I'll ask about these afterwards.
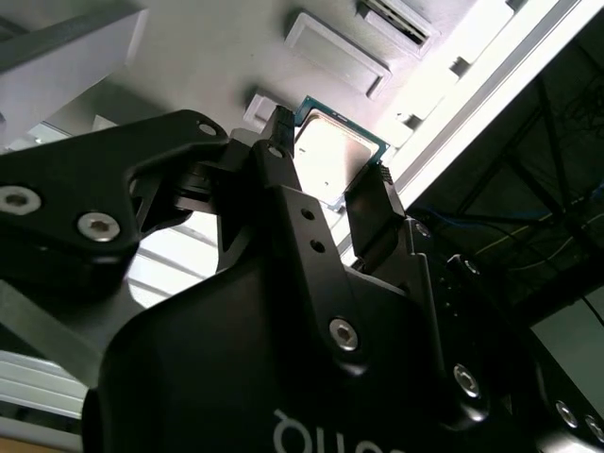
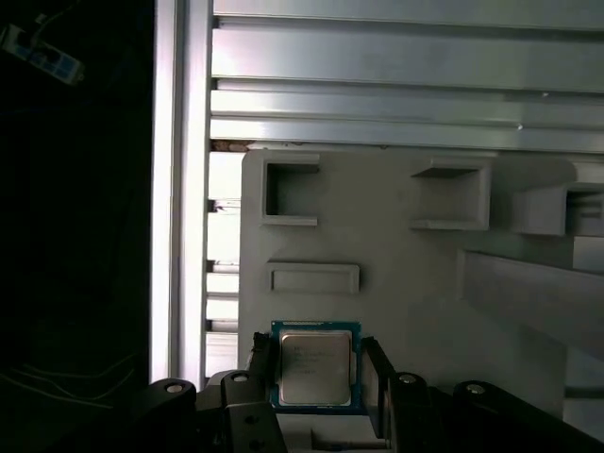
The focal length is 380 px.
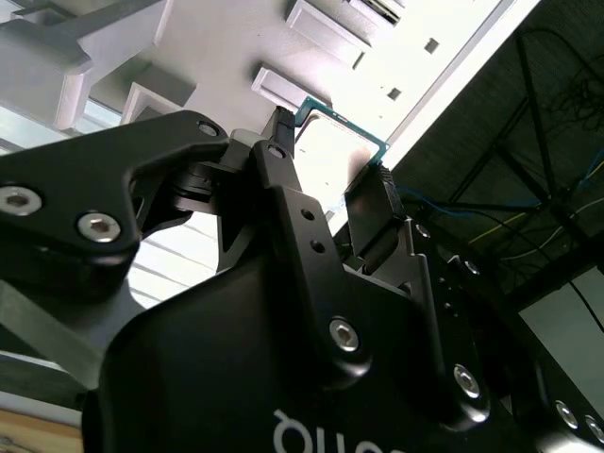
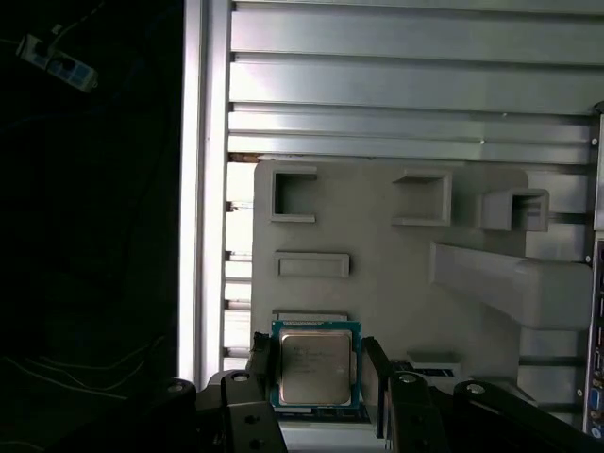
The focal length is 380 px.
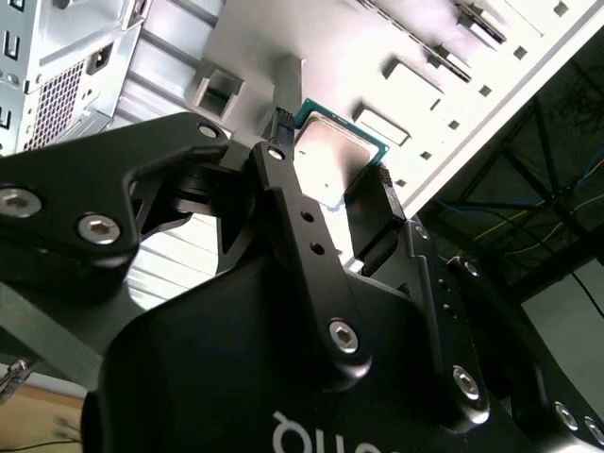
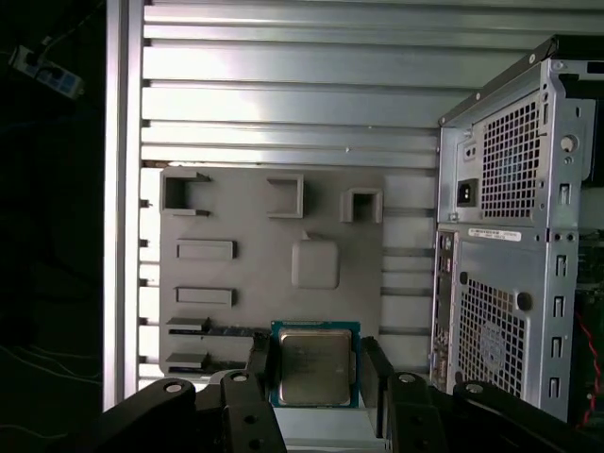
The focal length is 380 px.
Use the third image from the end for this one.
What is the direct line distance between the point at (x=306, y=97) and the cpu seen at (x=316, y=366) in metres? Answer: 0.222
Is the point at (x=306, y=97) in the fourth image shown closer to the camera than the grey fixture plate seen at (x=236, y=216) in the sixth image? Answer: Yes.
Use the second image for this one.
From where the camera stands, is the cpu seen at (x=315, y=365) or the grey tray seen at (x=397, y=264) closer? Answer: cpu
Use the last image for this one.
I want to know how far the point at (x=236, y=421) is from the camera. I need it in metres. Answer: 0.088
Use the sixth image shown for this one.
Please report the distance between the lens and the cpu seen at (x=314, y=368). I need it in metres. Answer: 0.154
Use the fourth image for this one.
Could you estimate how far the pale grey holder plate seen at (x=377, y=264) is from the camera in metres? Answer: 0.296
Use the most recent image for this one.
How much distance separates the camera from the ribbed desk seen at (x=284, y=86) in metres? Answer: 0.366
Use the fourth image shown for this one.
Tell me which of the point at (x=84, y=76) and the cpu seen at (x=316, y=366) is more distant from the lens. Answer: point at (x=84, y=76)
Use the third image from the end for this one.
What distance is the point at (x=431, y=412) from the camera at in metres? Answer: 0.090
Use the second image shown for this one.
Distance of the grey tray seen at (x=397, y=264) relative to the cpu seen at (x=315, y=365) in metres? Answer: 0.110
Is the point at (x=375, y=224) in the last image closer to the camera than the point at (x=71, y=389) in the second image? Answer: Yes.
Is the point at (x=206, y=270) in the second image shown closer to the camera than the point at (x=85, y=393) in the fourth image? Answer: Yes.
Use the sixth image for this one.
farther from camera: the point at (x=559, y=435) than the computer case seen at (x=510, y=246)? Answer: No.
